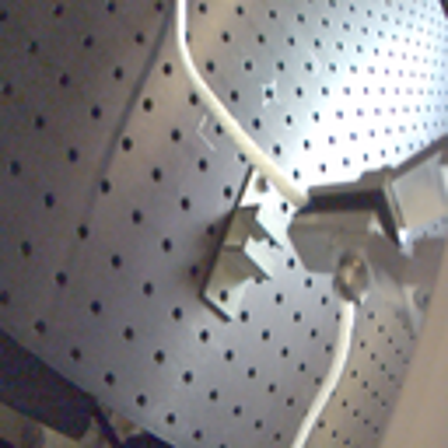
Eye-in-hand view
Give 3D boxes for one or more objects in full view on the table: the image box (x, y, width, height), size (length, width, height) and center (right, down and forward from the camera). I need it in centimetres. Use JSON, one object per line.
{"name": "metal bracket", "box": [203, 172, 87, 146], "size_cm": [8.3, 4.4, 2.9], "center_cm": [2.2, 1.3, 25.7]}

